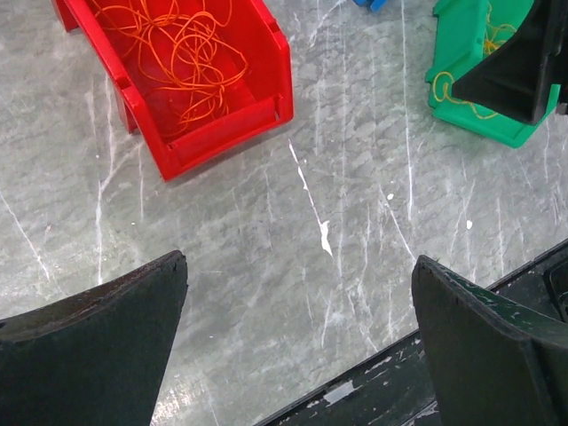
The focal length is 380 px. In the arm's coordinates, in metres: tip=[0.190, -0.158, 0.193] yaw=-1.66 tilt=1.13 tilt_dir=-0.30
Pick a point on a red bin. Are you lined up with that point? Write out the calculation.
Red bin: pixel (206, 147)
Where the gripper would land, going straight down: (216, 274)
Offset right in the image ≈ -0.020 m
Offset up in the image ≈ 0.095 m
Image right, in the arm's axes = (cos(yaw), sin(yaw)) = (cos(-1.66), sin(-1.66)) = (-0.089, -0.996)
Image up, in the arm's axes = (-sin(yaw), cos(yaw)) = (0.996, -0.089)
Move = offset right · image right + offset up · image up = -0.020 · (-0.089, -0.996) + 0.095 · (0.996, -0.089) = (0.096, 0.011) m
Target = tip + move = (0.190, -0.158) + (0.096, 0.011) = (0.286, -0.147) m
Length of the move = √(0.096² + 0.011²) = 0.097 m
Lined up (within 0.02 m)? 0.097 ≥ 0.02, so no
